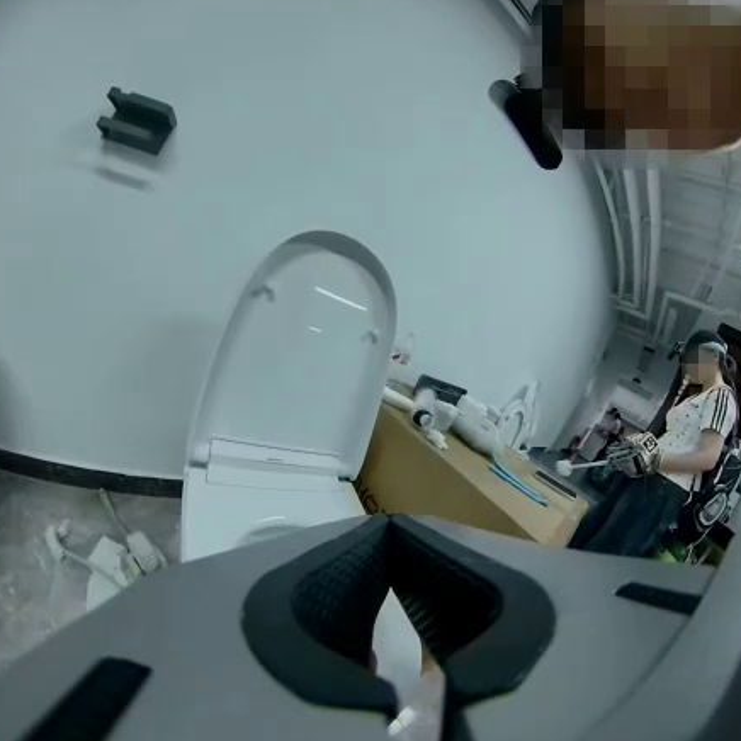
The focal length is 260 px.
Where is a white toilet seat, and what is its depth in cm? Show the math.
Position in the image: (310, 349)
Endpoints: (204, 386), (377, 418)
Span in pixels = √((377 − 204)² + (418 − 386)²) = 176 px
True span ≈ 38.4 cm
Depth = focal length × true span / span in pixels = 260 × 38.4 / 176 = 56.7 cm
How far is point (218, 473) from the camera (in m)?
0.438
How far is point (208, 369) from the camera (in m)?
0.415
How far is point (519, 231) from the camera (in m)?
1.078
